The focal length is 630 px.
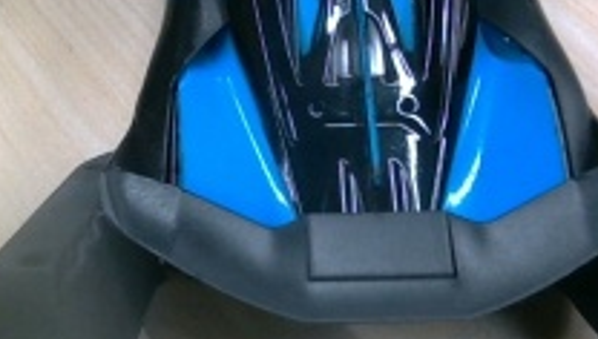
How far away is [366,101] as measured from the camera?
7.6cm

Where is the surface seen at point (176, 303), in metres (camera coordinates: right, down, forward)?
(-0.020, 0.022, 0.104)

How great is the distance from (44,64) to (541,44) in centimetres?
9.7

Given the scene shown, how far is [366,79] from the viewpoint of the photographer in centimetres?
7.7

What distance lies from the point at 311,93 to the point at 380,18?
1.4 cm

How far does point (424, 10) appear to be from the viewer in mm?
81

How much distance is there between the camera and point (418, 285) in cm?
6.3

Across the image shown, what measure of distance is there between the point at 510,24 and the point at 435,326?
0.049m

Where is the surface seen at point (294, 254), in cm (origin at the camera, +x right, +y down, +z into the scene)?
(0.0, 0.9, 6.4)

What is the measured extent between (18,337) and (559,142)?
64 millimetres

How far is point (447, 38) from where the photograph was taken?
0.080 meters

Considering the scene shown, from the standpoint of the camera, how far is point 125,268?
3.05 inches

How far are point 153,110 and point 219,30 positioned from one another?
0.56 inches

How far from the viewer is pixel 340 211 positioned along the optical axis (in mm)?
72

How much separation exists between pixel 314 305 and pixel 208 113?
1.10 inches

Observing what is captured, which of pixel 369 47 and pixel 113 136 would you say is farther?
pixel 113 136

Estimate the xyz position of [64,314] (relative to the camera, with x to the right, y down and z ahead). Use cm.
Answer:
(-2.4, 1.5, 6.4)

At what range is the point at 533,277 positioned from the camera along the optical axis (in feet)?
0.211

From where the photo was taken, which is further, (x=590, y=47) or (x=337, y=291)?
(x=590, y=47)

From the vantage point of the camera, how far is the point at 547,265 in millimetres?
65
